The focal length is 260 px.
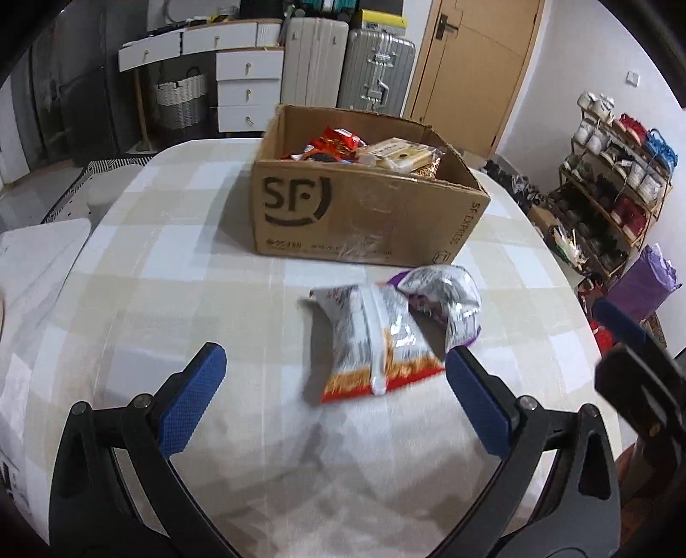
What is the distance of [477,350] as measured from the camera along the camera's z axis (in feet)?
0.731

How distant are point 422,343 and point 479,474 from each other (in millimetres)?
133

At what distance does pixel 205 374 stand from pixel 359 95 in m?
1.504

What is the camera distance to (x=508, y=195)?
468 millimetres

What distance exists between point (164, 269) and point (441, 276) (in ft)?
0.883

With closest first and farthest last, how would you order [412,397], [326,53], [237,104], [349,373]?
[349,373] → [412,397] → [326,53] → [237,104]

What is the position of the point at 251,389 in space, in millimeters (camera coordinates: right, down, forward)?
(-63, 88, 178)

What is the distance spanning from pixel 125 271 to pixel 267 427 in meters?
0.224

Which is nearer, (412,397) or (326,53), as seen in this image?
(412,397)

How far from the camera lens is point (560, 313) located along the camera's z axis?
0.271 metres

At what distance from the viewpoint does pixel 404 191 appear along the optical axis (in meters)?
0.200

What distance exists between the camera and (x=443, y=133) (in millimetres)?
1941

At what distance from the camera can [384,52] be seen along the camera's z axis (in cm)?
100.1

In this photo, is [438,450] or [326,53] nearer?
[438,450]

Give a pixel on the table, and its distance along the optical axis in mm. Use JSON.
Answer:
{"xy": [172, 258], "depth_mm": 247}

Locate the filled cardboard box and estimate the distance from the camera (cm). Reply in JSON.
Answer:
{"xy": [365, 215], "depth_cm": 22.0}

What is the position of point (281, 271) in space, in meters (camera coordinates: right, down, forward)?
(-0.052, -0.001, 0.255)

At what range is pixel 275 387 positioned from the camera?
0.599 ft

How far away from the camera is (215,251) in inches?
10.30
